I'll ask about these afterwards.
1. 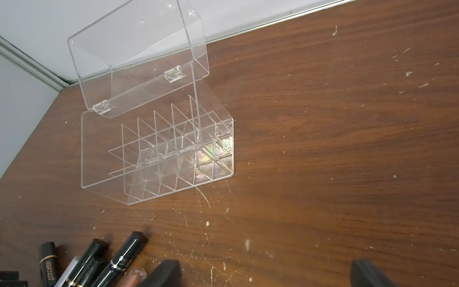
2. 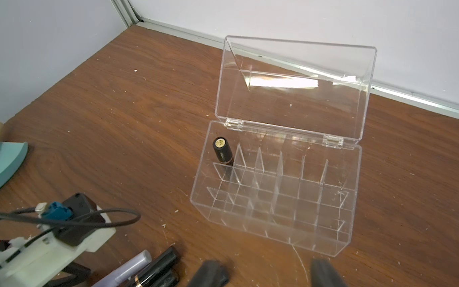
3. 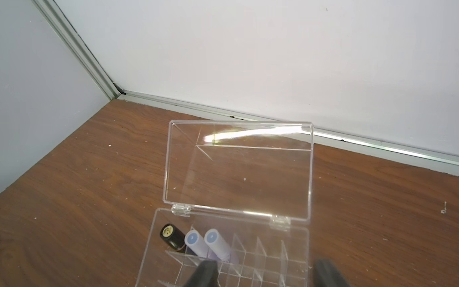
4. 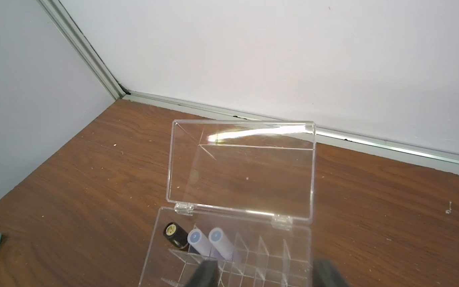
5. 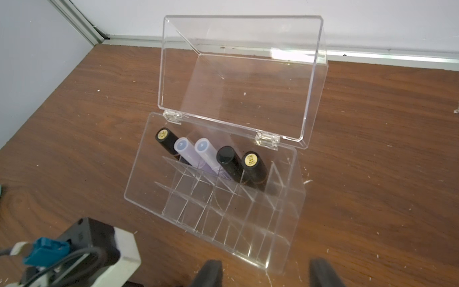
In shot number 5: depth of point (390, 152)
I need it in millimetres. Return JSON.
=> {"result_mm": 253}
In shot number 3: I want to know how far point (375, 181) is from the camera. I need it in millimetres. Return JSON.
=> {"result_mm": 327}
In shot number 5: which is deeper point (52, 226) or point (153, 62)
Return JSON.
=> {"result": "point (153, 62)"}
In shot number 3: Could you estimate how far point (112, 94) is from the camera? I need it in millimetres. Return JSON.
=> {"result_mm": 736}
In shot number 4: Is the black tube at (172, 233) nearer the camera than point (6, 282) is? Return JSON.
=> {"result": true}
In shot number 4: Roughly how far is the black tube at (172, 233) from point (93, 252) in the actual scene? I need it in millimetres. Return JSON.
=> {"result_mm": 204}
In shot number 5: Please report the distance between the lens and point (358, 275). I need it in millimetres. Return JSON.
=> {"result_mm": 208}
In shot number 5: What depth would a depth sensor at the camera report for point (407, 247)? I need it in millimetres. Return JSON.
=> {"result_mm": 204}
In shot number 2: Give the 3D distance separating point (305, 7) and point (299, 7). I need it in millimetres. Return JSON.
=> {"result_mm": 11}
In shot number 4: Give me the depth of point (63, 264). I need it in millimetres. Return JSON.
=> {"result_mm": 402}
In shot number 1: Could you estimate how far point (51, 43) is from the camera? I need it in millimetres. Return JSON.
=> {"result_mm": 652}
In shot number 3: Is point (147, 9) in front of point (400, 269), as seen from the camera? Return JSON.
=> {"result": false}
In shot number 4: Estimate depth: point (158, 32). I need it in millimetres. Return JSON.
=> {"result_mm": 475}
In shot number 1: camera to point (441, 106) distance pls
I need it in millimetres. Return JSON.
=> {"result_mm": 206}
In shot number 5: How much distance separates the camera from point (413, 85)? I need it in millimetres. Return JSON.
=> {"result_mm": 285}
